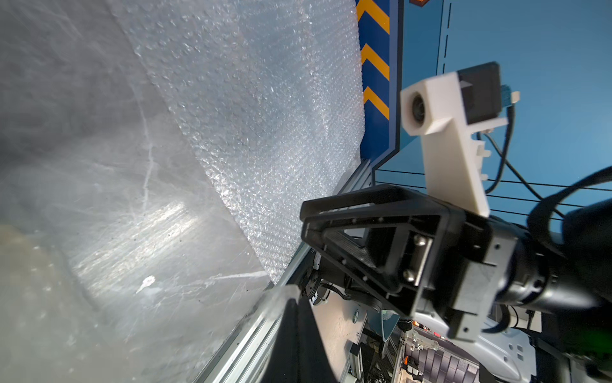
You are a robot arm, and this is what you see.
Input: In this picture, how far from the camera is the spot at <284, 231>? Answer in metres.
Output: 0.299 metres, roughly.
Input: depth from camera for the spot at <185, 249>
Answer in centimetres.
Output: Roughly 18.6 centimetres.
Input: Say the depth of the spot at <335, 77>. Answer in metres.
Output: Estimated at 0.351 metres.
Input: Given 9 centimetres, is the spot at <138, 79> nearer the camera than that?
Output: no
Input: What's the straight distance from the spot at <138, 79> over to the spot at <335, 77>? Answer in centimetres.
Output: They're about 28.5 centimetres apart.
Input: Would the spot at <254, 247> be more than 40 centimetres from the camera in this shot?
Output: no
